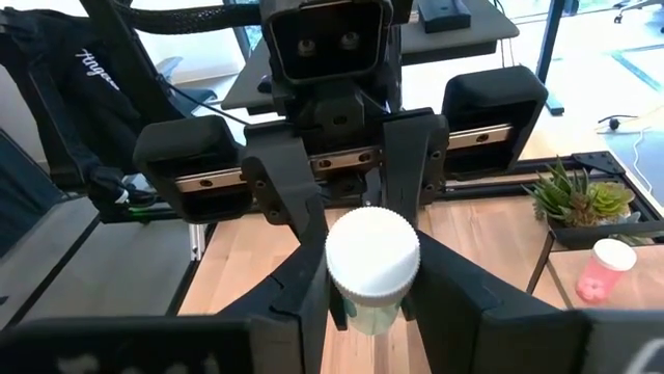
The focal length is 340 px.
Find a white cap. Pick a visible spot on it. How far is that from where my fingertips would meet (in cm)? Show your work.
Where the fingertips would meet: pixel (371, 244), depth: about 10.9 cm
White cap: pixel (372, 252), depth: about 8.9 cm
Forward = object depth - fingertip depth = 8.9 - 10.9 = -2.0 cm
Right of the fingertips: about -0.1 cm
Down from the fingertips: about -0.1 cm
Distance = sqrt(forward^2 + right^2 + down^2) = sqrt((-2.0)^2 + (-0.1)^2 + (-0.1)^2) = 2.0 cm
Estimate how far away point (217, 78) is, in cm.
327.6
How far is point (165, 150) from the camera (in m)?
0.136
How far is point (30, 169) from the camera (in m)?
2.114
